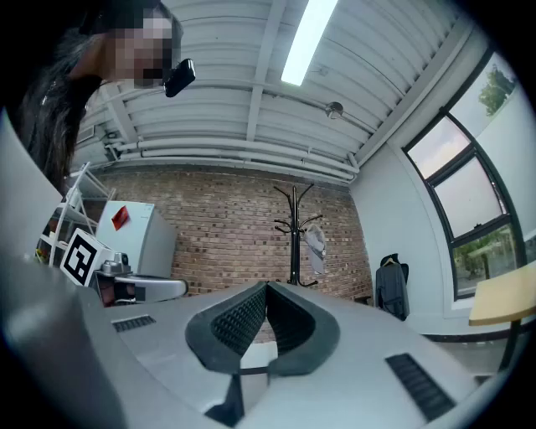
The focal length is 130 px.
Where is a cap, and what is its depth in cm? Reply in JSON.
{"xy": [315, 239], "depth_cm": 65.5}
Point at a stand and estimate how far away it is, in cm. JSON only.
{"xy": [295, 228], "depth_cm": 79.6}
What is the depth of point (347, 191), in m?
2.120
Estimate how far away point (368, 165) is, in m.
1.758
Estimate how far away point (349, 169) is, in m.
1.716
